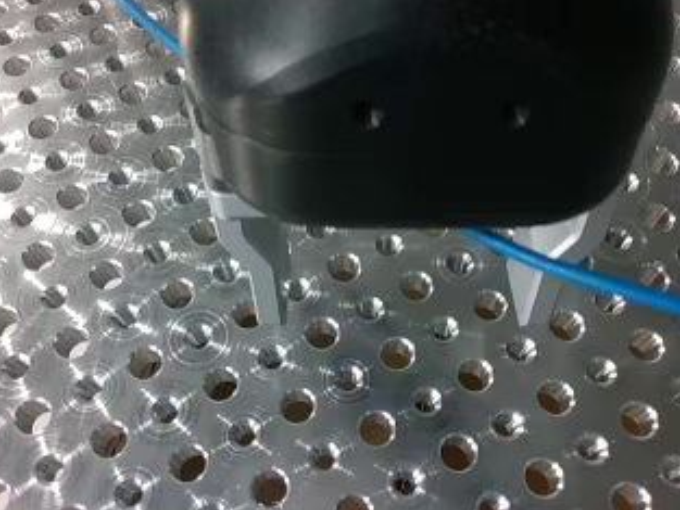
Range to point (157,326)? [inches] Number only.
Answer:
6.8
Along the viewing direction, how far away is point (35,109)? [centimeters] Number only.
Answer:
20.7
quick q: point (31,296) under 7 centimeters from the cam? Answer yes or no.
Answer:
No.
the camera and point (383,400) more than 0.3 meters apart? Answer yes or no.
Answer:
No.
